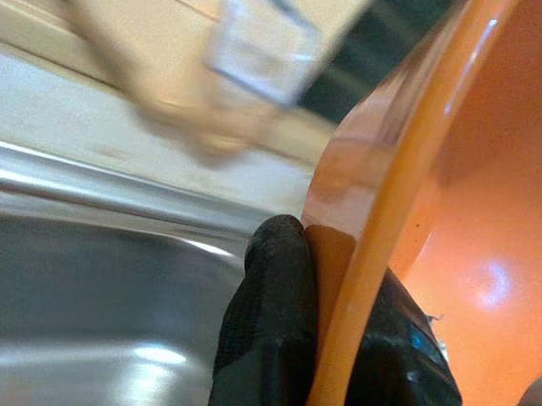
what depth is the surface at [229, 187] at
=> Roughly 50.3 centimetres from the viewpoint.
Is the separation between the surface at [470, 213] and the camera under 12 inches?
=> yes
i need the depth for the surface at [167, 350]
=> It's roughly 43.9 centimetres from the lens.
